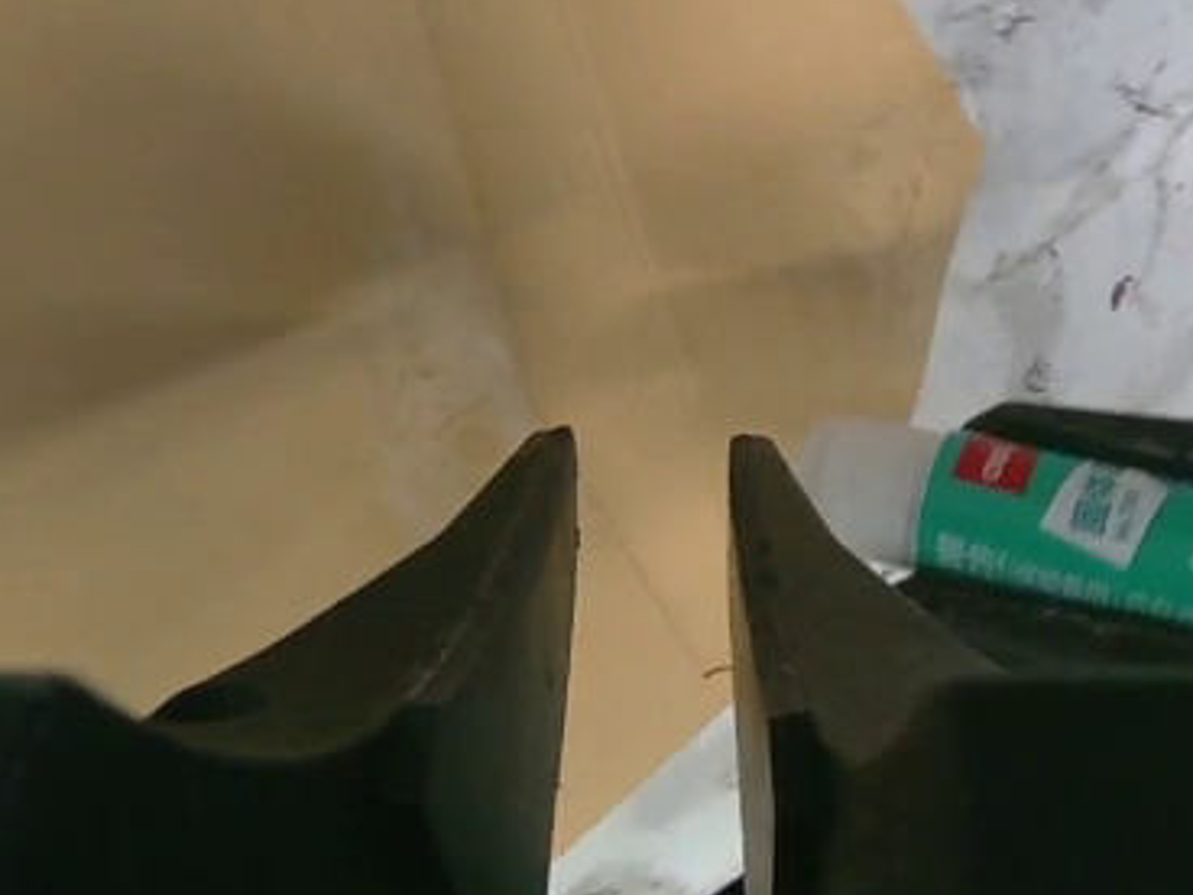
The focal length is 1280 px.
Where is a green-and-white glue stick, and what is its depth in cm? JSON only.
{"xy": [964, 504], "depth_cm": 15.0}
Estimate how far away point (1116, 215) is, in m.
0.305
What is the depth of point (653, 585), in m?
0.241
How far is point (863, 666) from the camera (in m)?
0.081
